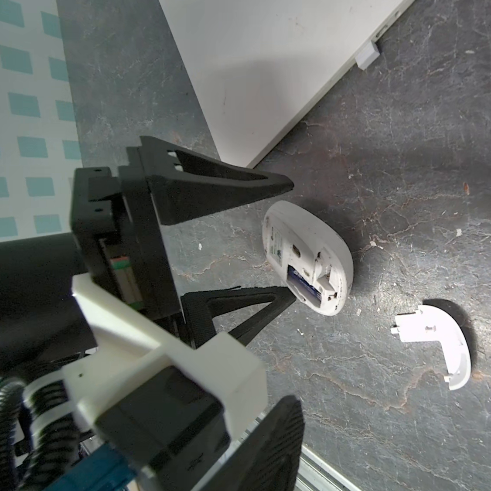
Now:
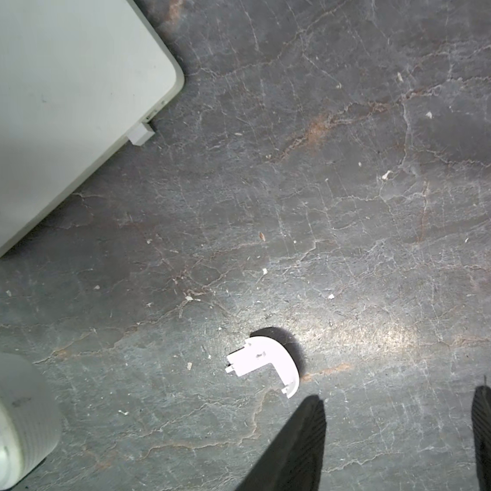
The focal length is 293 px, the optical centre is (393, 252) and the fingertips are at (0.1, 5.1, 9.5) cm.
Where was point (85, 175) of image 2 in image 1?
[312, 103]
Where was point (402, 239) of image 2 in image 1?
out of view
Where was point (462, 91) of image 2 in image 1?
out of view
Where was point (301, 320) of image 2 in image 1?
[488, 304]
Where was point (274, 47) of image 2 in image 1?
out of view
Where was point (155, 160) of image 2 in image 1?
[373, 87]
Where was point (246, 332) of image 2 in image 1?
[420, 297]
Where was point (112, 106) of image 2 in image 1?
[348, 23]
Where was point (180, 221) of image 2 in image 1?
[382, 158]
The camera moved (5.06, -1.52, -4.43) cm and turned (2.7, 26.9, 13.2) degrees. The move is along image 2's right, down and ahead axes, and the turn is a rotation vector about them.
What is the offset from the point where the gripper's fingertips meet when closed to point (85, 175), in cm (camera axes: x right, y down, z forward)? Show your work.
In image 1: (312, 103)
Lens distortion: small, but non-square pixels can throw off triangulation
Estimated depth ≈ 20.2 cm
Right of the camera ≈ -21.3 cm
Down from the camera ≈ -4.9 cm
Offset = (right, down, depth) - fingertips = (-21.3, -4.9, 20.2) - (0.1, 5.1, 9.5) = (-21.4, -10.0, 10.7) cm
Between the fingers? no
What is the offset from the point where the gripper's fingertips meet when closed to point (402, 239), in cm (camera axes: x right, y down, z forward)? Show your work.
In image 1: out of view, so can't triangulate
Estimated depth ≈ 21.8 cm
Right of the camera = (x - centre x) × depth / focal length = (402 - 393) × 21.8 / 293 = 0.7 cm
Down from the camera = (y - centre y) × depth / focal length = (239 - 252) × 21.8 / 293 = -1.0 cm
Offset = (right, down, depth) - fingertips = (0.7, -1.0, 21.8) - (0.1, 5.1, 9.5) = (0.6, -6.1, 12.3) cm
Between the fingers? no
